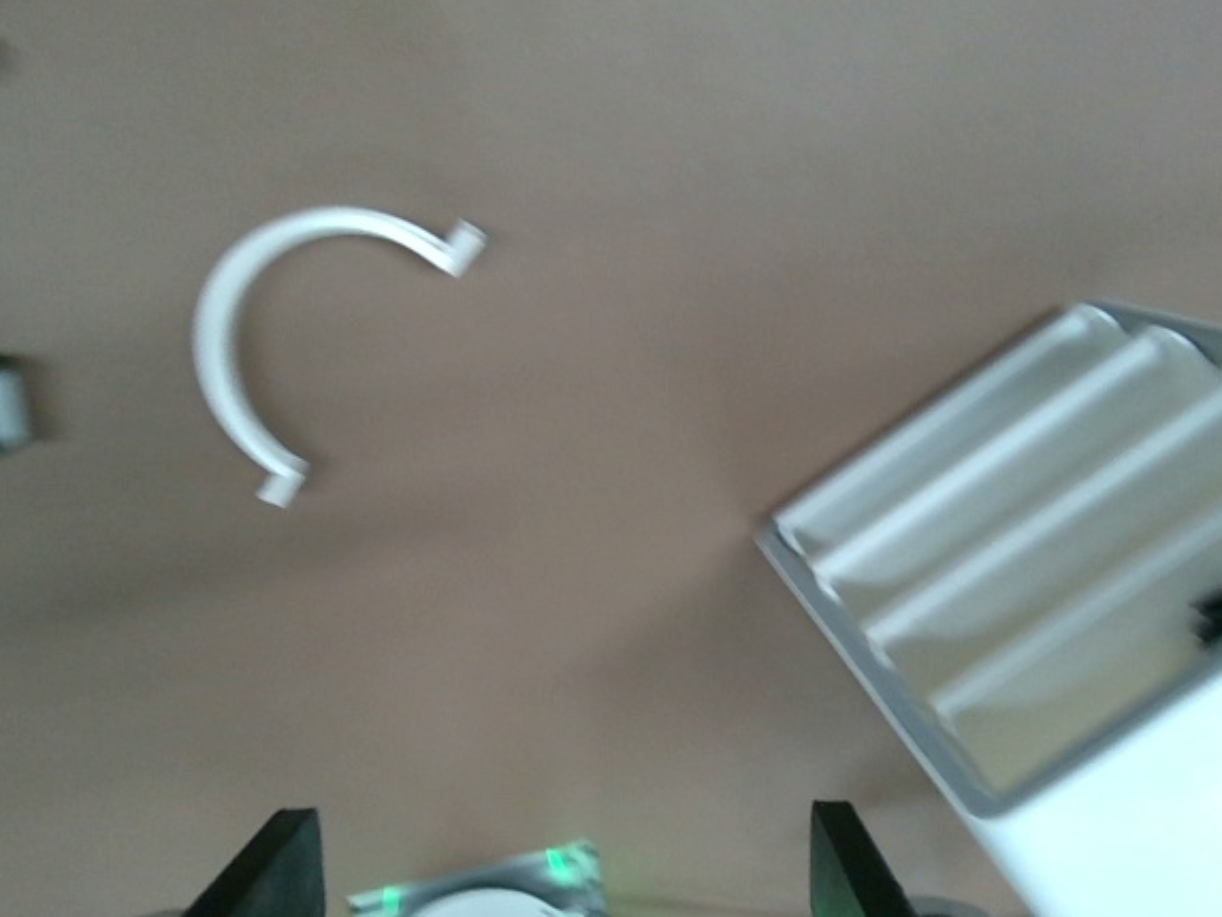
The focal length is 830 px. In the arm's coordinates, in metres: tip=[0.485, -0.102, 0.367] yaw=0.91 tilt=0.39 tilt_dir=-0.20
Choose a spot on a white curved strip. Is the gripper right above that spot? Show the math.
White curved strip: at (278, 237)
Spot straight below the gripper: (489, 356)
Offset right in the picture ≈ -0.106 m
Offset up in the picture ≈ 0.076 m
Picture right, in the arm's axes = (cos(yaw), sin(yaw)) = (cos(0.91), sin(0.91)) = (0.614, 0.790)
Picture up, in the arm's axes = (-sin(yaw), cos(yaw)) = (-0.790, 0.614)
Move = offset right · picture right + offset up · picture up = -0.106 · (0.614, 0.790) + 0.076 · (-0.790, 0.614) = (-0.125, -0.037) m
New position = tip + move = (0.485, -0.102) + (-0.125, -0.037) = (0.360, -0.139) m
Distance to move = √((-0.125)² + (-0.037)²) = 0.130 m
Lined up (within 0.02 m)? 0.130 ≥ 0.02, so no
